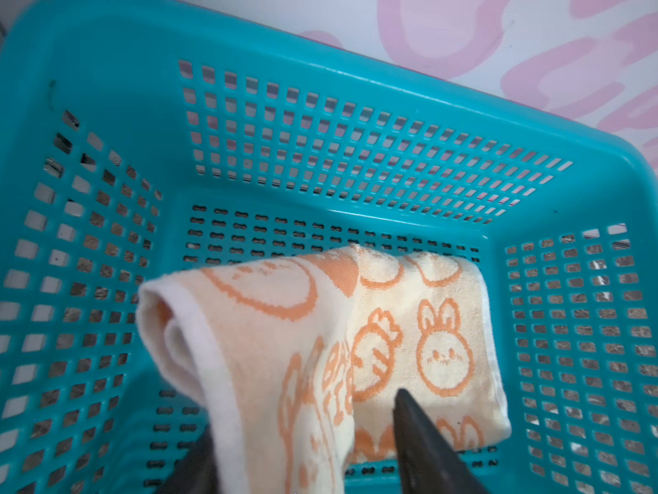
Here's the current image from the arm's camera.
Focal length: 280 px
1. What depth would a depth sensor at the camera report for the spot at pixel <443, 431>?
roughly 19.7 cm
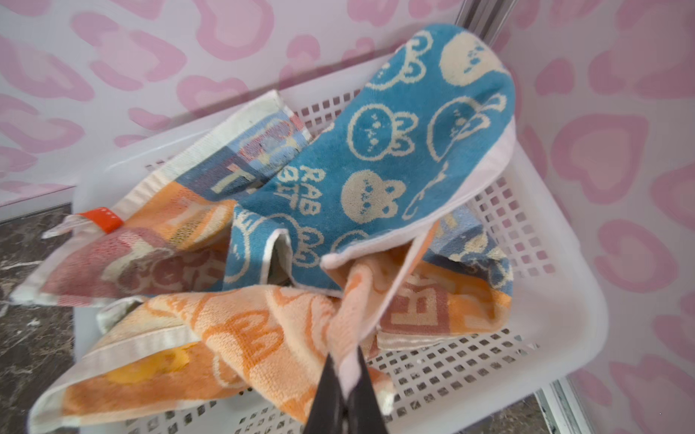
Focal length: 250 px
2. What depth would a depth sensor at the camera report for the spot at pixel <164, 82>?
roughly 24.5 cm
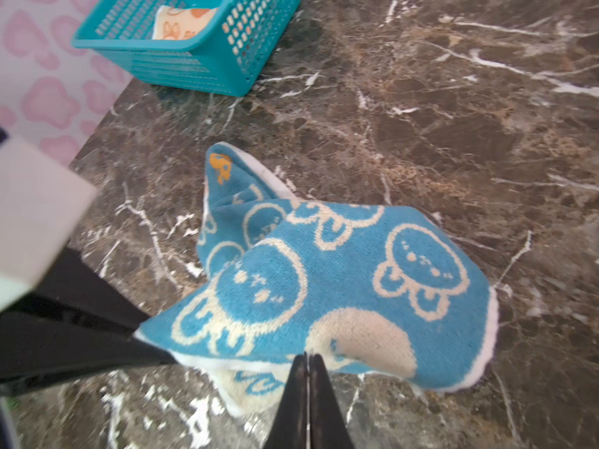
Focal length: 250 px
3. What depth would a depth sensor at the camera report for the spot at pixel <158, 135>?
roughly 42.5 cm
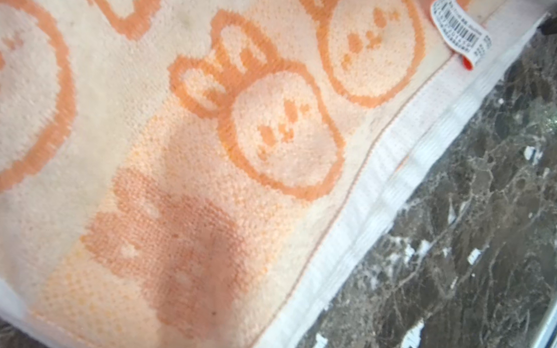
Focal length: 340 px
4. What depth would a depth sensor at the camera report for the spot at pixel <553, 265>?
roughly 22.7 cm
